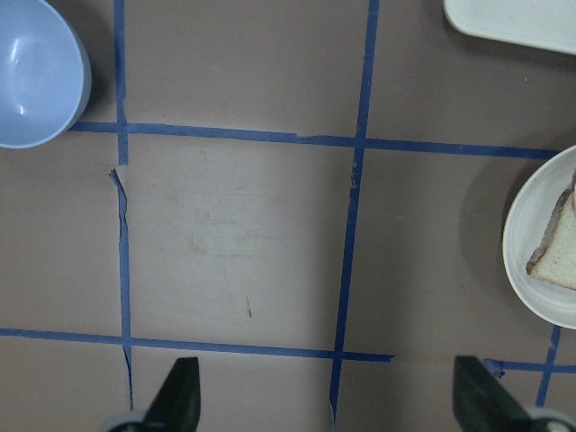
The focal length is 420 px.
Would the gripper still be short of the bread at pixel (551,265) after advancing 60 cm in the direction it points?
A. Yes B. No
B

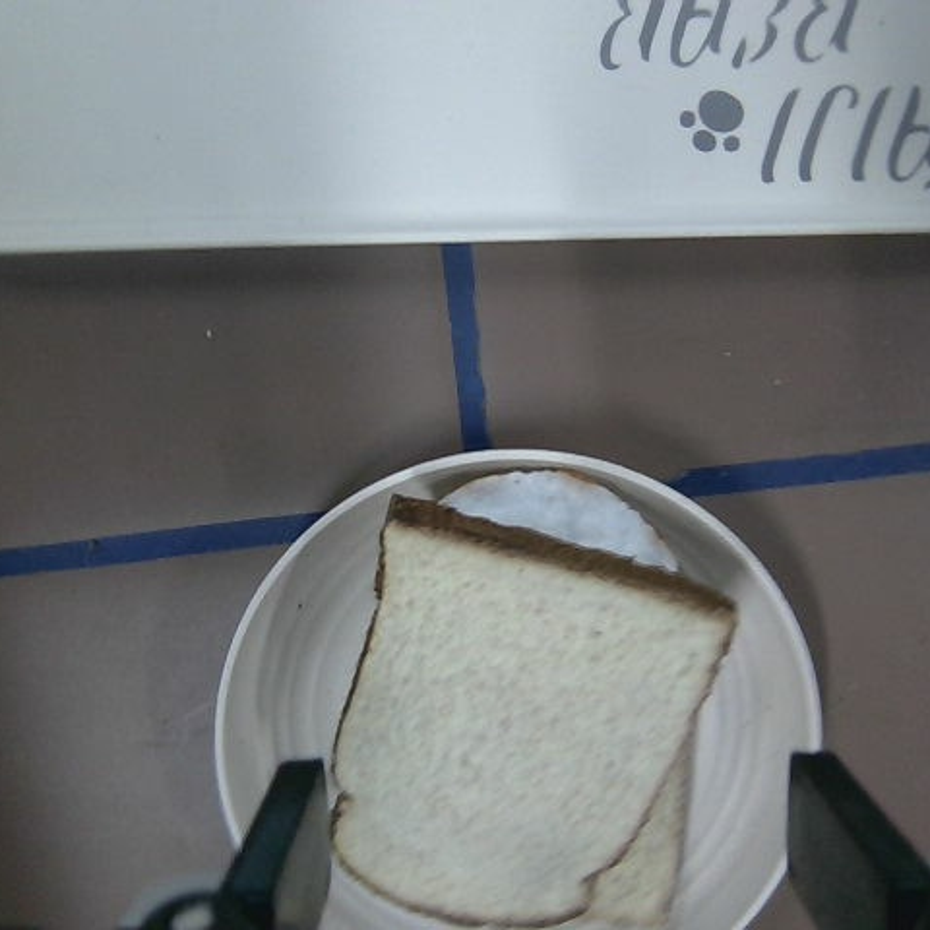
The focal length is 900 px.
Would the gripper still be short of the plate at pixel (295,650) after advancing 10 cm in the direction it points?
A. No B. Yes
B

